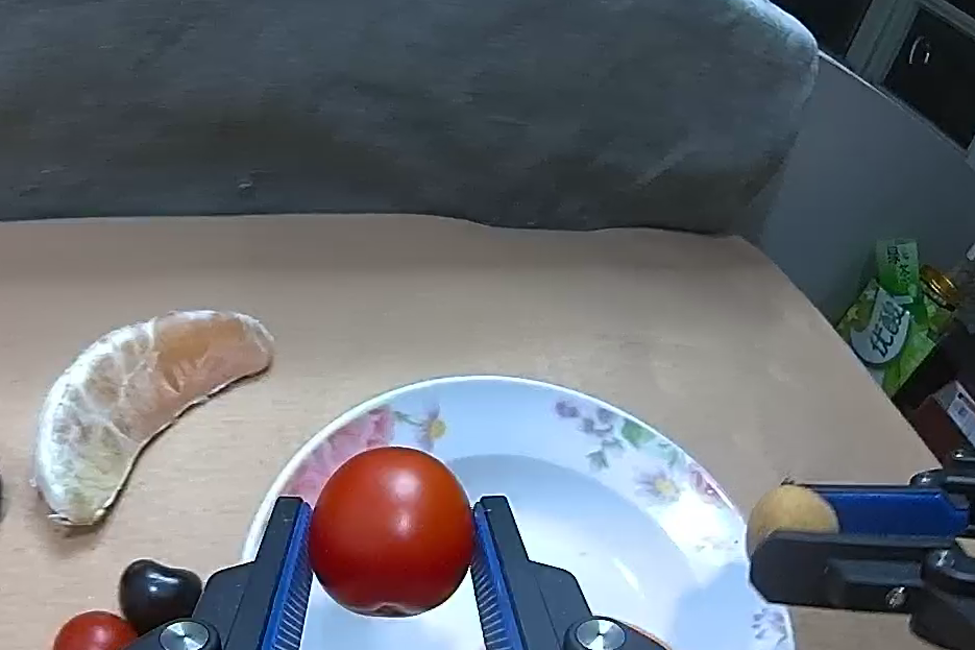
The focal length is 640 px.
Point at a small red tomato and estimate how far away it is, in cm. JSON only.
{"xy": [390, 544], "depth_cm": 10.6}
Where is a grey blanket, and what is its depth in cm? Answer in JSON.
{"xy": [129, 7], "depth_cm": 21.8}
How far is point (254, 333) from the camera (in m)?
0.240
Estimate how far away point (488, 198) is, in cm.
36.1
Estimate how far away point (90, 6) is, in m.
0.210
